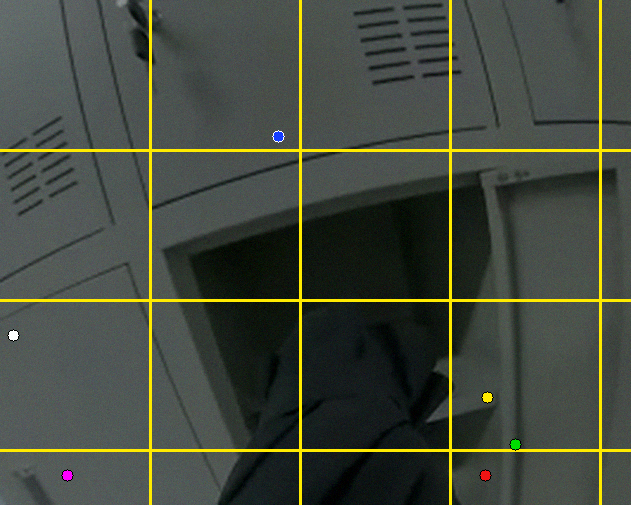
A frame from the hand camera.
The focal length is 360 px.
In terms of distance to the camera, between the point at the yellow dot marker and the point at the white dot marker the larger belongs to the point at the yellow dot marker.
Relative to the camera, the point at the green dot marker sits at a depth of 10 inches.
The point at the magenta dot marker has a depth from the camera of 11 inches.
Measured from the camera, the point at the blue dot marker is 10 inches away.
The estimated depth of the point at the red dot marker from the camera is 14 inches.
